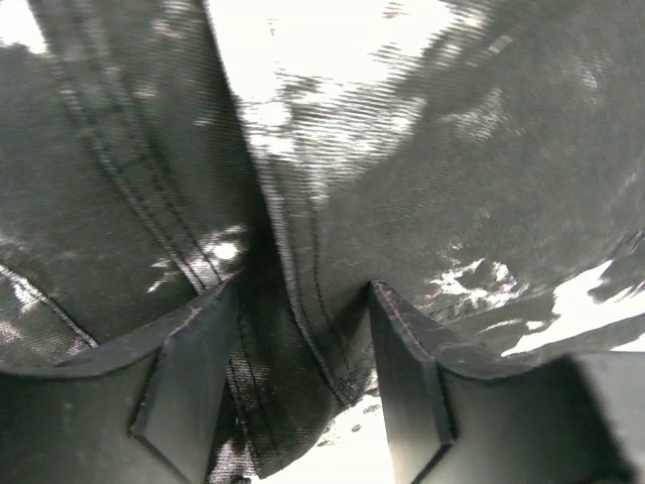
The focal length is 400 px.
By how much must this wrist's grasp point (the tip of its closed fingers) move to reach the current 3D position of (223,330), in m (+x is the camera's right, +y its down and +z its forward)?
(-0.025, 0.011, -0.020)

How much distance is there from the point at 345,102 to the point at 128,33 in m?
0.060

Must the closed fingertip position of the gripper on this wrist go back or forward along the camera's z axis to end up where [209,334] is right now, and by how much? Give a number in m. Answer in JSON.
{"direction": "back", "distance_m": 0.034}

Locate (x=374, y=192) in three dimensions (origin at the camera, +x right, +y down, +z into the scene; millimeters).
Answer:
(20, -18, 131)

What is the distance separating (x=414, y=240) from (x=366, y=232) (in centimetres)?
2.1

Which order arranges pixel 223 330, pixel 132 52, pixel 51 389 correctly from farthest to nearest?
pixel 223 330 > pixel 132 52 > pixel 51 389

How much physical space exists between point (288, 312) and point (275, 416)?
51mm

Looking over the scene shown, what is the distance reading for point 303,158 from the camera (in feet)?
0.388

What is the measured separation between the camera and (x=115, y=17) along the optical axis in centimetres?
9.7

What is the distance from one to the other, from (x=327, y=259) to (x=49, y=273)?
0.281ft

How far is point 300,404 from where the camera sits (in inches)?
6.41

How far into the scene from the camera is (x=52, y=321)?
12.1 centimetres

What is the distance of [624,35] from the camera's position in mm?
132

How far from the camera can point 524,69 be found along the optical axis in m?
0.131

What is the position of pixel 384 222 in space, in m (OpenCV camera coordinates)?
(0.024, -0.008, 0.138)

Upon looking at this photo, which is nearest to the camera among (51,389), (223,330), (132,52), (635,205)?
(51,389)

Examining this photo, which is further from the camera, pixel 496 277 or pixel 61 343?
pixel 496 277

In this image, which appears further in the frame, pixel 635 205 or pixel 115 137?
pixel 635 205

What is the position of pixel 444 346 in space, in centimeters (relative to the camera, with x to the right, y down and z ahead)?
(2.8, 2.1, 8.4)

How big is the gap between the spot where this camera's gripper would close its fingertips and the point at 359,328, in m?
0.028

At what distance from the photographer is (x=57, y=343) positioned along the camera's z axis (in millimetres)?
122

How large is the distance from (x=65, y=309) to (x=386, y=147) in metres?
0.112

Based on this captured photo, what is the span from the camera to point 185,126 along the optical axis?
11.0 centimetres

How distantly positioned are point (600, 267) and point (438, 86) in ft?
0.412

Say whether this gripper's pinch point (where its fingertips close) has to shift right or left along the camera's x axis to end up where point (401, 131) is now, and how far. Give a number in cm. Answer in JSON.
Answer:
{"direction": "right", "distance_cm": 3.3}

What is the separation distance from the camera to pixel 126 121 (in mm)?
107

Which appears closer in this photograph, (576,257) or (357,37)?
(357,37)
